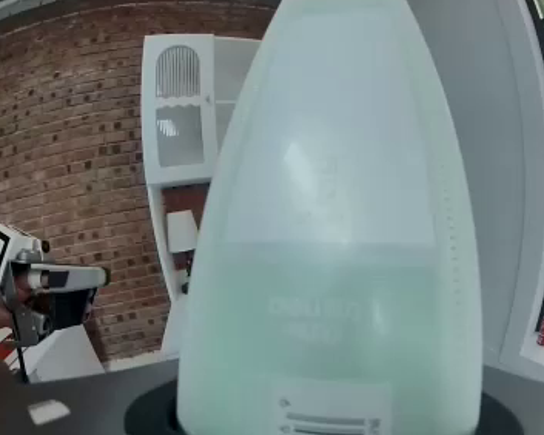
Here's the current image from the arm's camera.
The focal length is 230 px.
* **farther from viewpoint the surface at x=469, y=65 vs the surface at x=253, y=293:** surface at x=469, y=65
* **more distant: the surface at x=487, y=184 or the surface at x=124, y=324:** surface at x=124, y=324
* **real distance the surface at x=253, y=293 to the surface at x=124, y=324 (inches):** 65
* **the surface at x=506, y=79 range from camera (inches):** 23
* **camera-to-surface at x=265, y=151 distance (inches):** 3
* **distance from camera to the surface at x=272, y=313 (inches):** 2
